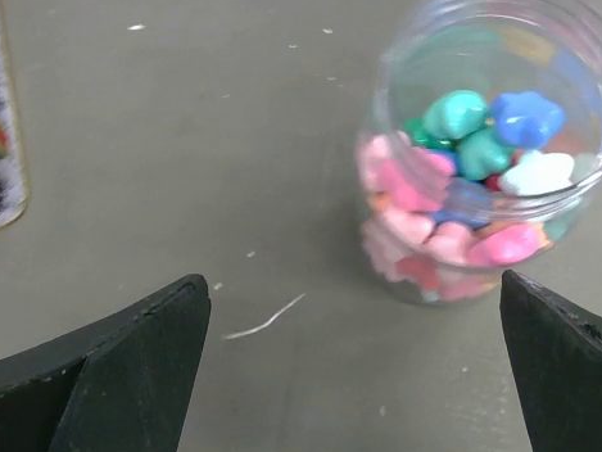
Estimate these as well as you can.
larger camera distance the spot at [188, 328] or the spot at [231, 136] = The spot at [231, 136]
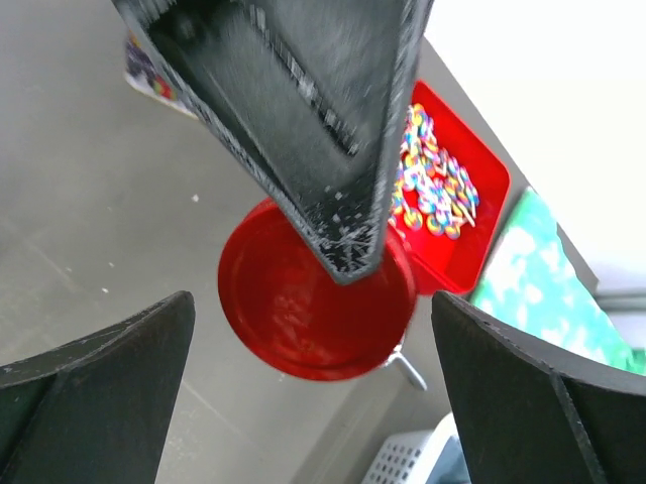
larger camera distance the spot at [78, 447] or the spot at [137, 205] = The spot at [137, 205]
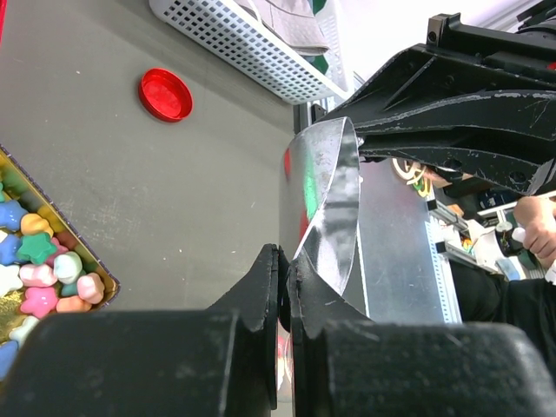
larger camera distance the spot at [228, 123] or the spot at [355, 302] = The spot at [355, 302]
